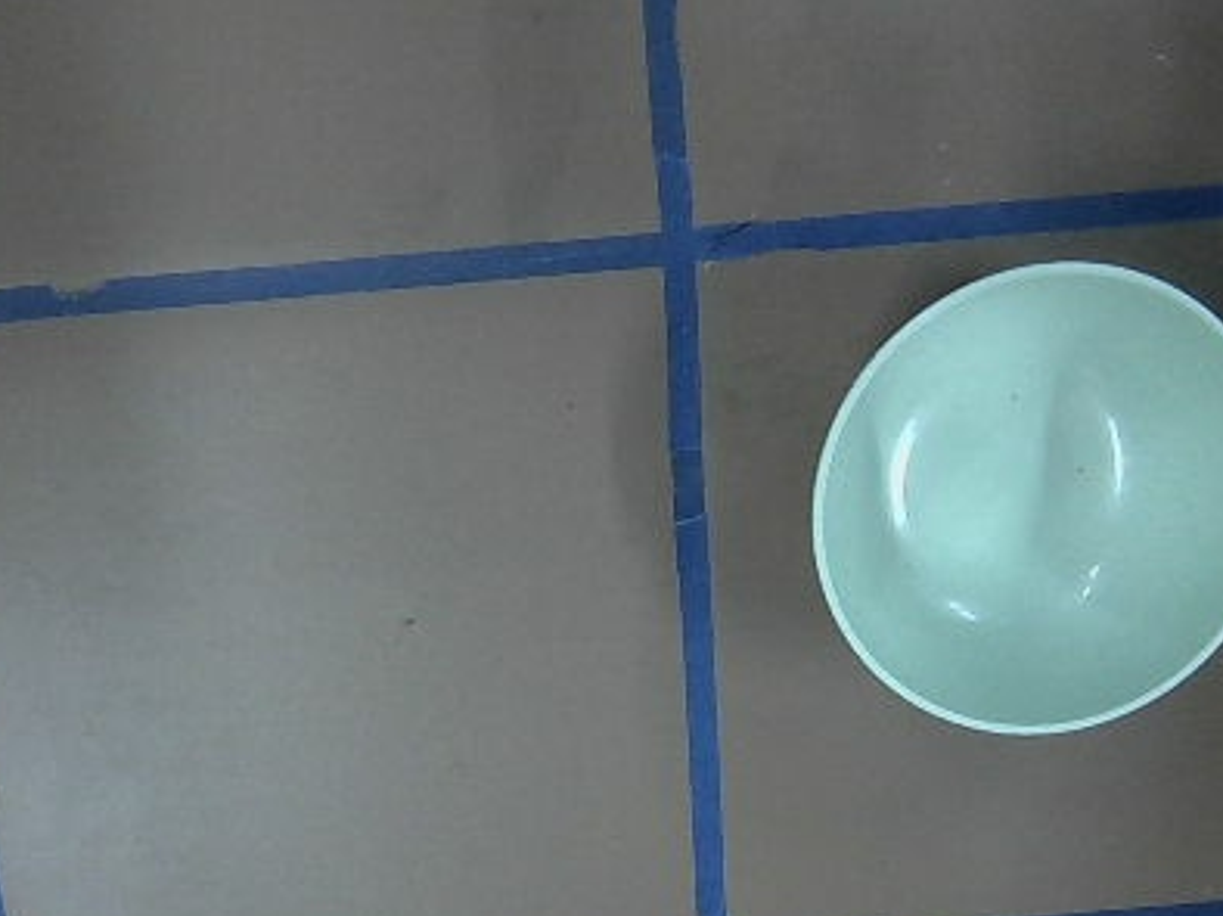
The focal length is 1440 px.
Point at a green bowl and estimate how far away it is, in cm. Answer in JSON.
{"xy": [1053, 461], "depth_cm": 45.7}
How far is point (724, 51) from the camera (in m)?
0.426
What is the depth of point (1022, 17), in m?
0.426
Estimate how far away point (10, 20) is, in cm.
41.8
